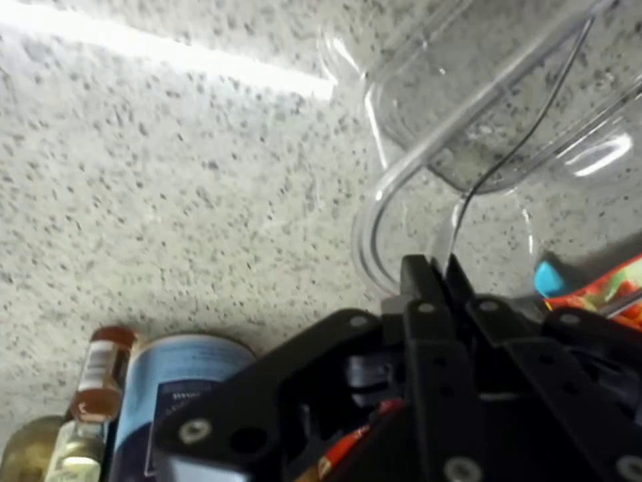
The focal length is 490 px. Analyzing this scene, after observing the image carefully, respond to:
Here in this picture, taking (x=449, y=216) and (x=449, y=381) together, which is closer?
(x=449, y=381)

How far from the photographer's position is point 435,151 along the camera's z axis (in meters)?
0.231

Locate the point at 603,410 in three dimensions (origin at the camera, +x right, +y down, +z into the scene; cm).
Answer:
(4.8, 2.9, 8.2)

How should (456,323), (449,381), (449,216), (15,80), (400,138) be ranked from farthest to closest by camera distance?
(449,216) → (400,138) → (15,80) → (456,323) → (449,381)

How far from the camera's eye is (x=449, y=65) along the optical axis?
0.202m

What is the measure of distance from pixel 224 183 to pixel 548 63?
15.4 cm

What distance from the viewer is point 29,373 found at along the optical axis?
331mm

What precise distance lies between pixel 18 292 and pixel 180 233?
10.0 centimetres

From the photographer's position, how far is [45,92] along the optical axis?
19.8 centimetres

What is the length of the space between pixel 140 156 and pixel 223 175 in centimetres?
3.7

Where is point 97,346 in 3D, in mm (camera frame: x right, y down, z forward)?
(-131, 62, 295)

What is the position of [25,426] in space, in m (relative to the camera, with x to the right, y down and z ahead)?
(-0.221, 0.139, 0.378)

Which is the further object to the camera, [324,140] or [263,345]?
[263,345]

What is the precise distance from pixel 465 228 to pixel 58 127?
204mm

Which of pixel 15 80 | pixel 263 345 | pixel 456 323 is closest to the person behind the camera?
pixel 456 323

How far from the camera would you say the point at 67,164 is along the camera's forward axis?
0.727 feet

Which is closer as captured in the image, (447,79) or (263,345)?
(447,79)

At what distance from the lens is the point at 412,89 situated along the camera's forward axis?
209 mm

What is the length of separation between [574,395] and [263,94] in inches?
6.45

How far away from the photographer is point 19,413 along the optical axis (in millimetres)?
365

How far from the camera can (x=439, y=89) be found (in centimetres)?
21.0

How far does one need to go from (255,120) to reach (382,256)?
108mm

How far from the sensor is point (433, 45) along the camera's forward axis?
0.645 feet
